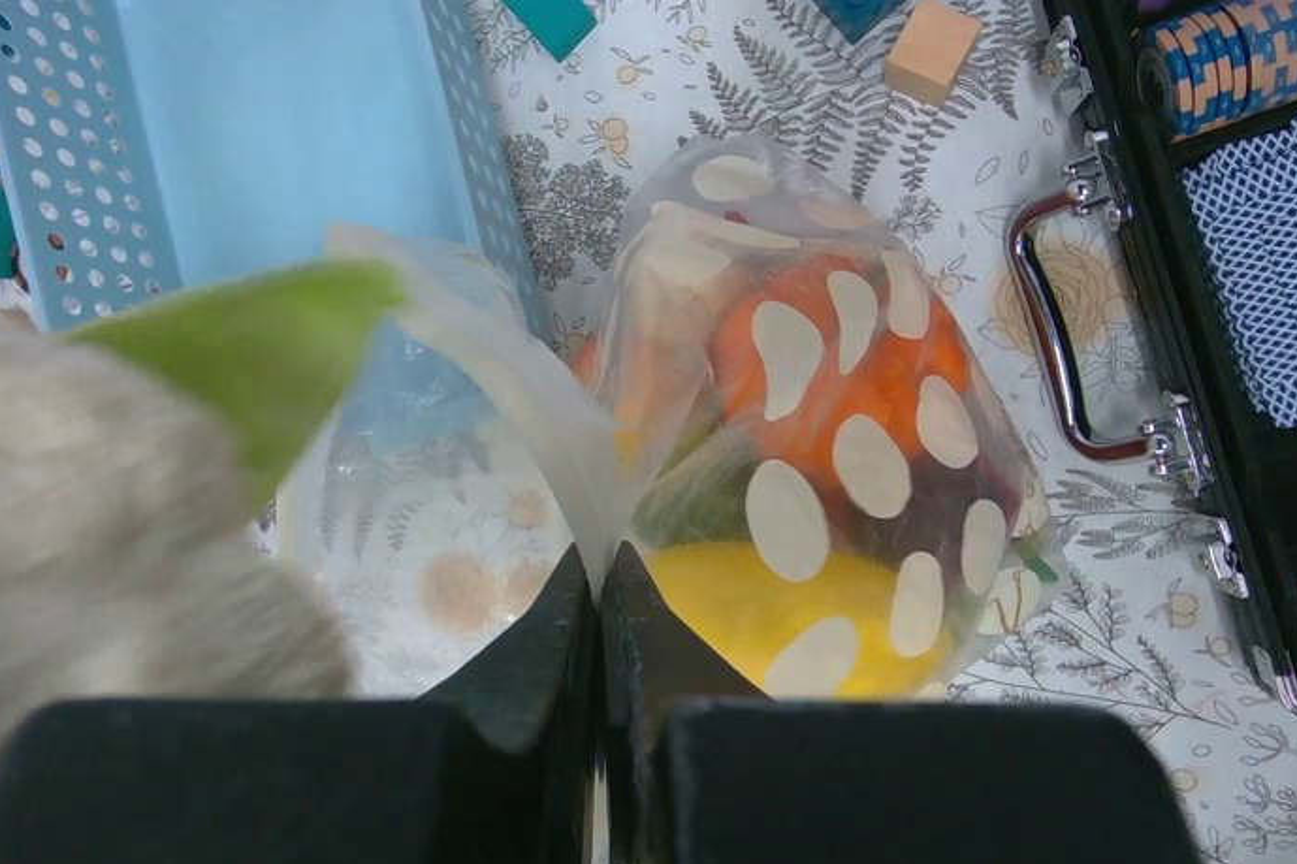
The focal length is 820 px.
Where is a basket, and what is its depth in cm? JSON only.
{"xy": [213, 123], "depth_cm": 41.7}
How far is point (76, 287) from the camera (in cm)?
36.9
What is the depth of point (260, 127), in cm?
40.9
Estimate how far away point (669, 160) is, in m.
0.35
